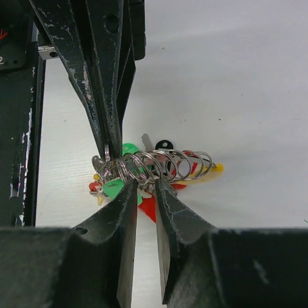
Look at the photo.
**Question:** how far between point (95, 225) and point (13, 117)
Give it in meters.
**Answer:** approx. 0.319 meters

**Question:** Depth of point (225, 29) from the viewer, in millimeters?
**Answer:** approx. 355 millimeters

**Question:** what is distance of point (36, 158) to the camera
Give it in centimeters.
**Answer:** approx. 31.7 centimeters

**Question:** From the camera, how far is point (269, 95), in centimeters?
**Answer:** approx. 31.8 centimeters

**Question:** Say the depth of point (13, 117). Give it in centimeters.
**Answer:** approx. 33.6 centimeters

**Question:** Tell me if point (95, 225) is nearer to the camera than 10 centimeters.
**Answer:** yes

